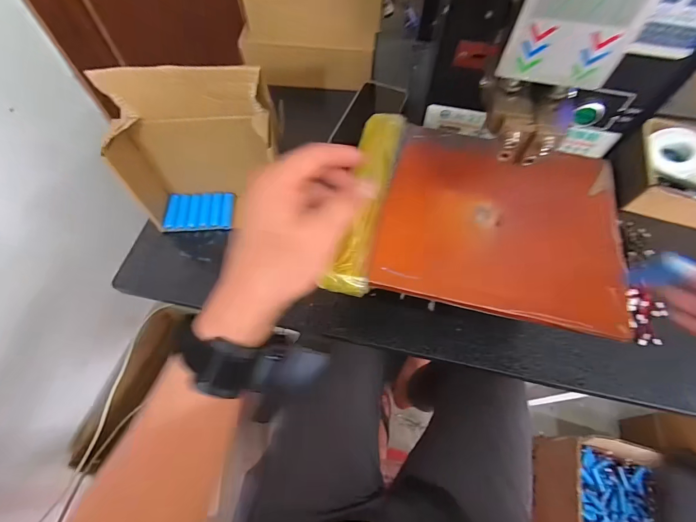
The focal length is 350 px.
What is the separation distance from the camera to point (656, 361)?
0.38 m

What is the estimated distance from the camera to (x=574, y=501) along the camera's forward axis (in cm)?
70.5

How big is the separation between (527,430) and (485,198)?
343 mm

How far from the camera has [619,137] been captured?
0.39 m

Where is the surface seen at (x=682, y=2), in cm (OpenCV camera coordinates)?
(26.8, -20.7, 27.8)

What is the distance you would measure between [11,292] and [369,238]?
23.54 inches

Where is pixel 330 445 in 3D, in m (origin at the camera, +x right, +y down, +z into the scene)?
(-0.025, 0.256, 0.483)

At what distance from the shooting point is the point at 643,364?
0.38 metres

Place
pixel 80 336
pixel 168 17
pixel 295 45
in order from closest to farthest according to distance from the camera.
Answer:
pixel 295 45 → pixel 80 336 → pixel 168 17

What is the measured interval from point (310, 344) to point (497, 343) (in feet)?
0.68

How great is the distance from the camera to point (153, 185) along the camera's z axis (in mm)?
420

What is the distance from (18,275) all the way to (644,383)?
87.1cm

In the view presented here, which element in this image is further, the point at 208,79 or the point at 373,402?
the point at 373,402

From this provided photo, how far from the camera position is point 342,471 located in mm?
471

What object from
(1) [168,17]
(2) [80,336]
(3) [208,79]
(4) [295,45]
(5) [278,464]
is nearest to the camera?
(3) [208,79]

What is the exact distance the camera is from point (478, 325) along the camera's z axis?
391mm

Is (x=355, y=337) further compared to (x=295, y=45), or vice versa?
(x=295, y=45)

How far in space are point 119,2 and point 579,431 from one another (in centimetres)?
157.3

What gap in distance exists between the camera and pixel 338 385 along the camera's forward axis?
512mm

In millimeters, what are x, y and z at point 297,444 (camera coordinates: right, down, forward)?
(-70, 254, 480)

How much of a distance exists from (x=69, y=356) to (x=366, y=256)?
650mm

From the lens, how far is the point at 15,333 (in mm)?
560

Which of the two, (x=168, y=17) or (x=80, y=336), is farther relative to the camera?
(x=168, y=17)
